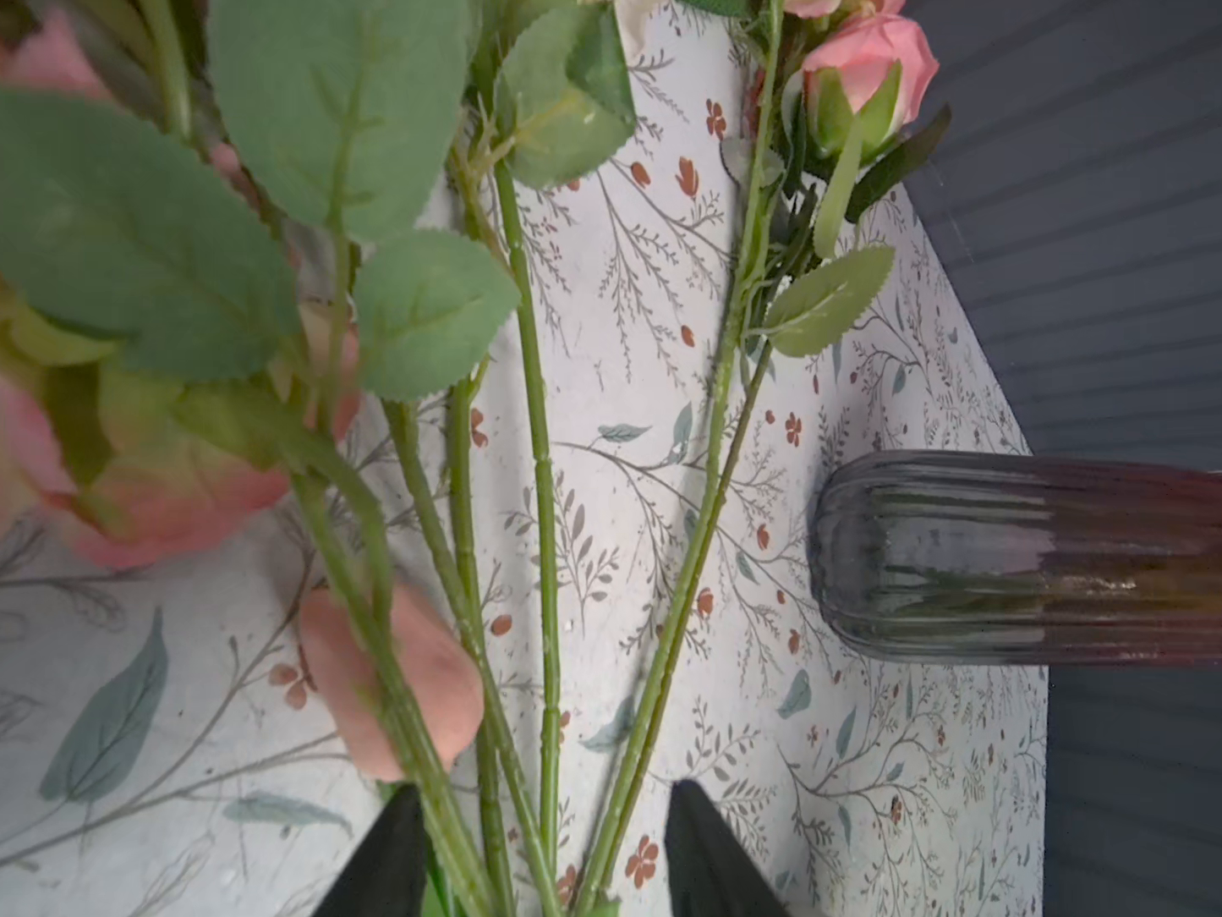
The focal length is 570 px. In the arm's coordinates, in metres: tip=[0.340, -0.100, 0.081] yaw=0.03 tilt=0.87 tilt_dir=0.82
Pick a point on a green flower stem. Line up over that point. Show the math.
Green flower stem: pixel (750, 261)
Where the gripper would land: (439, 765)
Offset right in the image ≈ 0.164 m
Offset up in the image ≈ 0.162 m
Image right, in the arm's axes = (cos(yaw), sin(yaw)) = (cos(0.03), sin(0.03)) = (1.000, 0.030)
Image up, in the arm's axes = (-sin(yaw), cos(yaw)) = (-0.030, 1.000)
Move = offset right · image right + offset up · image up = 0.164 · (1.000, 0.030) + 0.162 · (-0.030, 1.000) = (0.159, 0.167) m
Target = tip + move = (0.340, -0.100) + (0.159, 0.167) = (0.499, 0.067) m
Distance to move = √(0.159² + 0.167²) = 0.231 m
Lined up before moving (within 0.02 m)? 0.231 ≥ 0.02, so no
